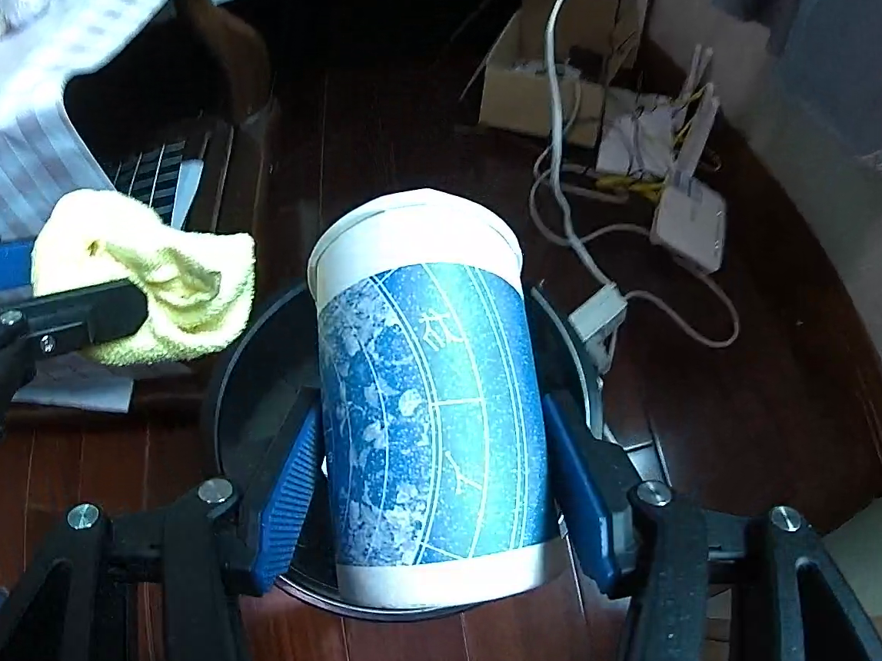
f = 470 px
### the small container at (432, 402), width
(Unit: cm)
The small container at (432, 402) measures 4.5 centimetres across.

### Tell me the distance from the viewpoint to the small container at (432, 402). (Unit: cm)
The small container at (432, 402) appears at a camera distance of 8.5 centimetres.

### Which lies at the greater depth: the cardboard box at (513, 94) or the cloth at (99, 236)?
Comparing the cardboard box at (513, 94) with the cloth at (99, 236), the object at greater depth is the cardboard box.

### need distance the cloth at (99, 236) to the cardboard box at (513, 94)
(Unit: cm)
The real-world distance between the cloth at (99, 236) and the cardboard box at (513, 94) is approximately 67.9 centimetres.

